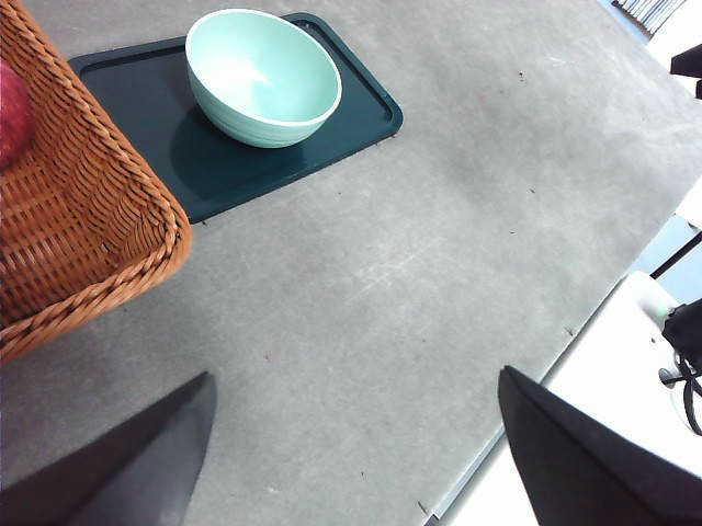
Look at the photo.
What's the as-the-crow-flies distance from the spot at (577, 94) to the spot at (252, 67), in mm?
454
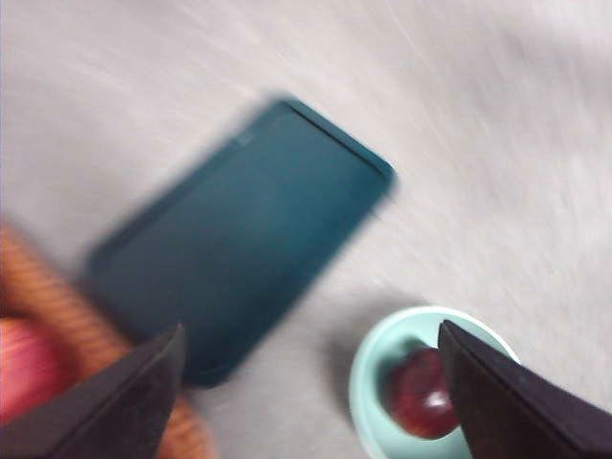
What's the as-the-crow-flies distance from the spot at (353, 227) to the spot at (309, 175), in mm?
68
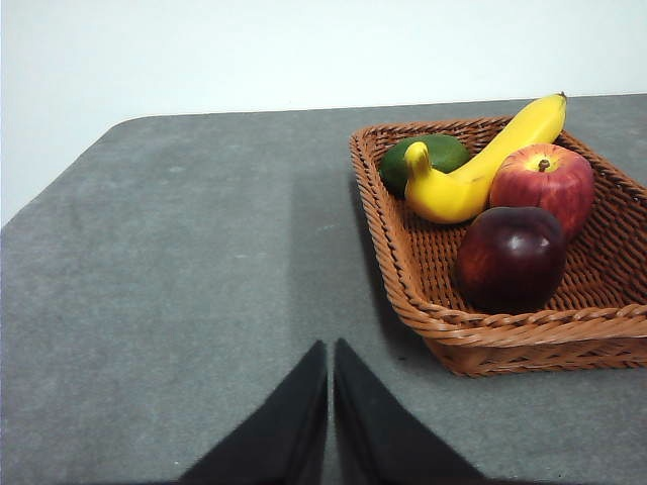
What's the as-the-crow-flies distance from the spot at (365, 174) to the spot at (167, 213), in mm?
201
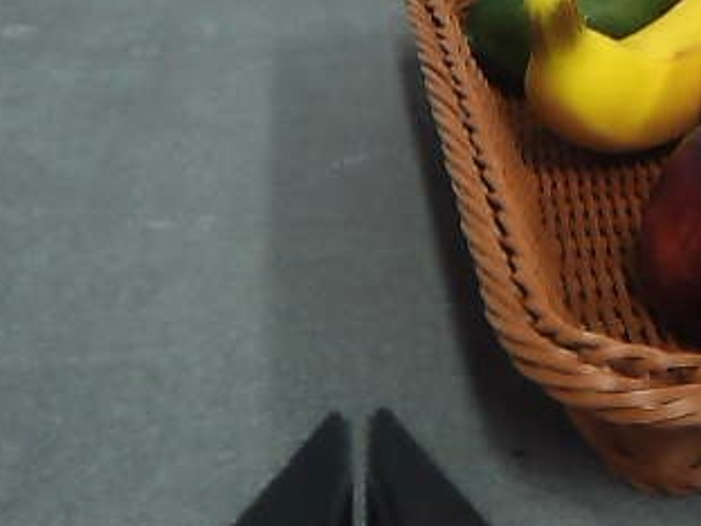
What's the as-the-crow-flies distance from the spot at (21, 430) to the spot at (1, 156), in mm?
162
